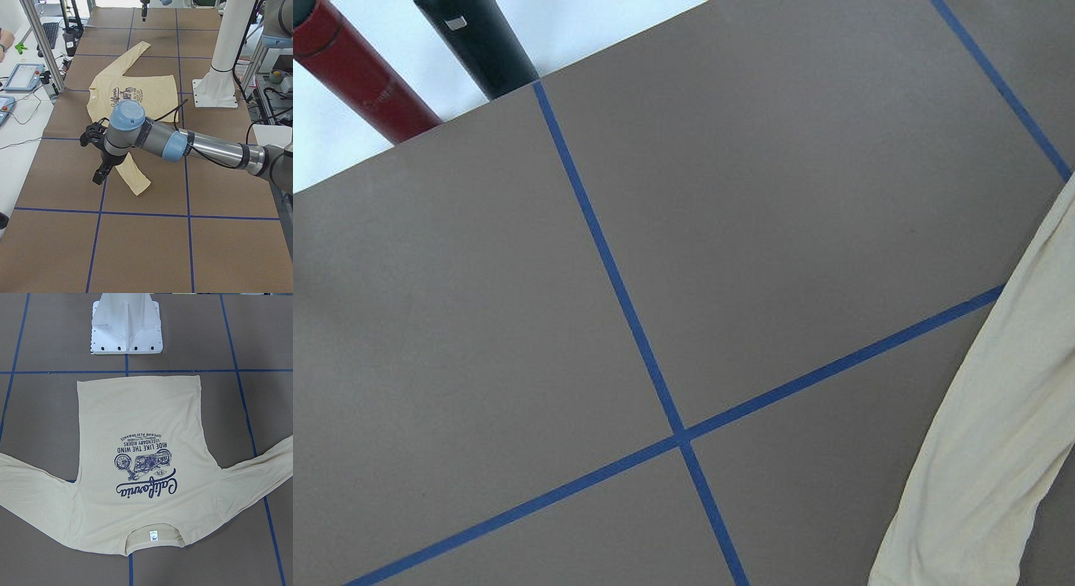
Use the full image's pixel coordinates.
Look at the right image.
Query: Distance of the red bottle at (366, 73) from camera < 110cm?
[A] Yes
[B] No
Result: A
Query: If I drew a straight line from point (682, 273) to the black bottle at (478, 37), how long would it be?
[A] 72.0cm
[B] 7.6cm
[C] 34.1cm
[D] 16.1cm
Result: C
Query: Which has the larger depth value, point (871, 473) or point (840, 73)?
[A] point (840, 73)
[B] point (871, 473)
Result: A
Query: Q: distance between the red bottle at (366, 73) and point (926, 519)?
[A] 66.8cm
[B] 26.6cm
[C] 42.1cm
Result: A
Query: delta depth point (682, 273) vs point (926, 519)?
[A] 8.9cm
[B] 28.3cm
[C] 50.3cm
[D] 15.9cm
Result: A
